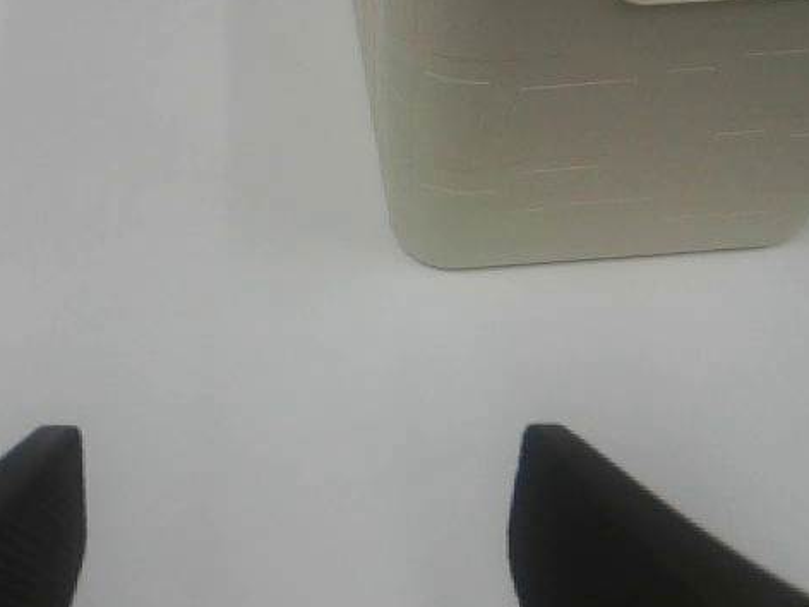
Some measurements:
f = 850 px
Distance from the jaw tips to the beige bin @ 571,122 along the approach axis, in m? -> Approximately 0.259 meters
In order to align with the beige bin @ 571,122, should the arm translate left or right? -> Right
